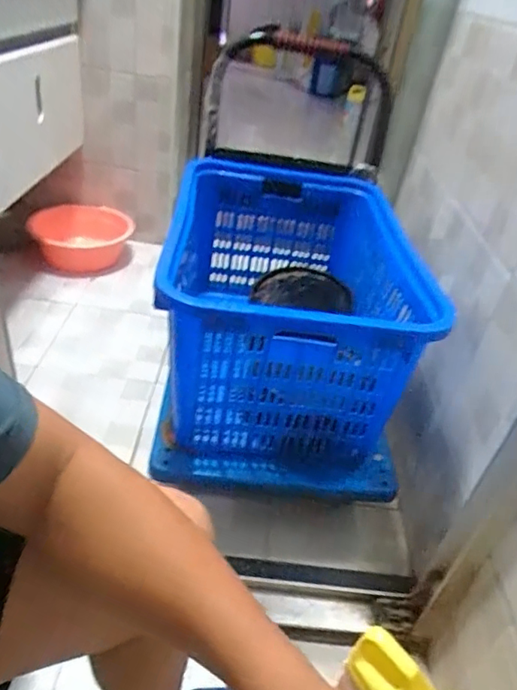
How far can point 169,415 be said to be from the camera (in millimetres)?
999

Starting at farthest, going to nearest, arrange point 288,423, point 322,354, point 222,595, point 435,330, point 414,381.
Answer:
1. point 414,381
2. point 288,423
3. point 322,354
4. point 435,330
5. point 222,595

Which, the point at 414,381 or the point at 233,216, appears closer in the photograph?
the point at 414,381

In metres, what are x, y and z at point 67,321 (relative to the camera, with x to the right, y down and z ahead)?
(-0.601, -0.074, 1.607)

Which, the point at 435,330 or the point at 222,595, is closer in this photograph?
the point at 222,595

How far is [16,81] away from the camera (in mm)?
1364

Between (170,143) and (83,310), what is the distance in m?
0.737

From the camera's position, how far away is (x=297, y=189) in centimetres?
129.1

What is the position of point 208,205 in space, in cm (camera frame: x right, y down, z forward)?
(-13.0, -36.4, 133.6)

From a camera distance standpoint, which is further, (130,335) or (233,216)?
(130,335)

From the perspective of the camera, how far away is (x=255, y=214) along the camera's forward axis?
1.313m

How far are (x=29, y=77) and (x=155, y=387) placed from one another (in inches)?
35.58

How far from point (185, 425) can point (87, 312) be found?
2.673 ft

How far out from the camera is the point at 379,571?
0.971 m

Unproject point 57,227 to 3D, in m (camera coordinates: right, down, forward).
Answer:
(-0.685, -0.401, 1.744)

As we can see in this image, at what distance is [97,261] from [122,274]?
0.094 meters

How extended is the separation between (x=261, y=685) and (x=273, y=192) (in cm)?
110.1

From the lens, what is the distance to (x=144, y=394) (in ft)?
4.007

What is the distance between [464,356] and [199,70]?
5.061 ft

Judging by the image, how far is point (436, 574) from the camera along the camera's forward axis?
32.95 inches

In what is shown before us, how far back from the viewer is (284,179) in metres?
1.297

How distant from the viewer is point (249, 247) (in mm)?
1374

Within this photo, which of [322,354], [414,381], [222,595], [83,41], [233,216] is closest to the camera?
[222,595]
